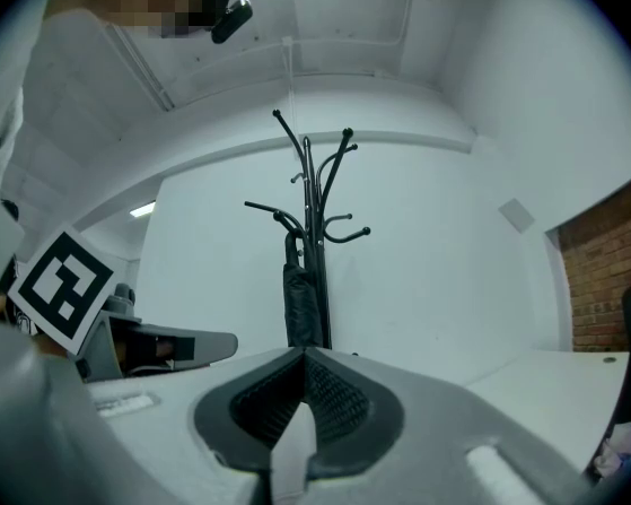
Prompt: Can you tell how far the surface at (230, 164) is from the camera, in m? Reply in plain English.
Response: Roughly 0.994m from the viewpoint.

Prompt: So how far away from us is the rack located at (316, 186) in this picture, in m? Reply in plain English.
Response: Roughly 0.480m from the viewpoint.

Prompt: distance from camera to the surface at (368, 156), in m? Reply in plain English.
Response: Its depth is about 0.955m.

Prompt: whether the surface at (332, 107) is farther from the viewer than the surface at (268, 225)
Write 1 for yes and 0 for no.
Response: 1

